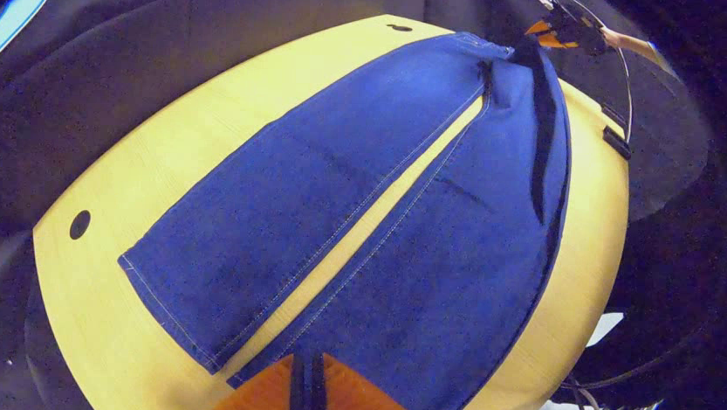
camera range to point <116, 178> = 28 cm.
viewer distance to point <305, 191> = 28 cm.
d_depth(point <267, 132>, point <197, 322>) = 13 cm.
point <156, 72> z distance from camera = 28 cm.
point <163, 169> to point <267, 132> straight line = 15 cm.
point <387, 156> depth (from camera) = 31 cm.
